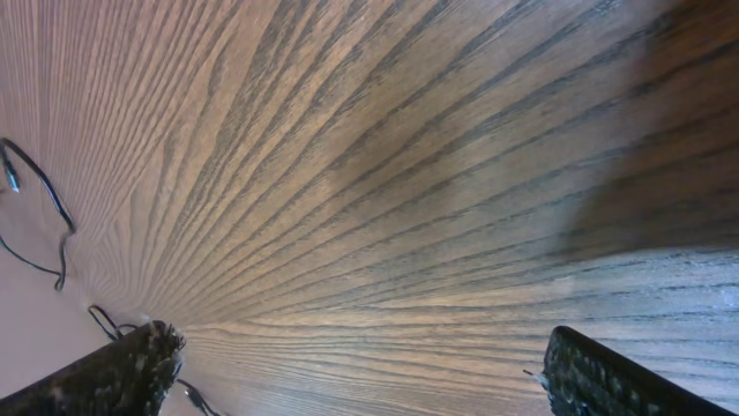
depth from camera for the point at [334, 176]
0.14 m

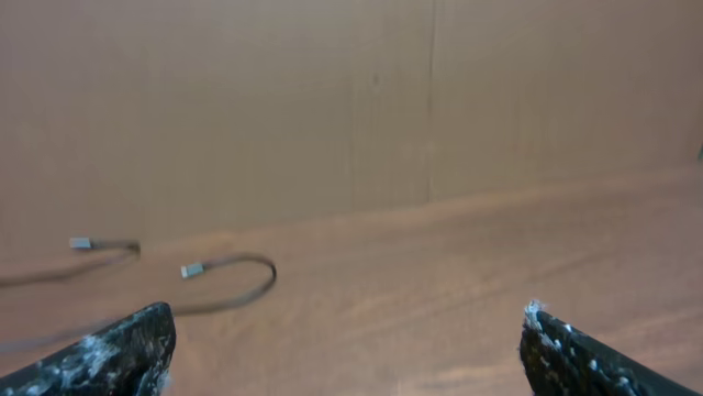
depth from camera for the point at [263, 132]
0.58 m

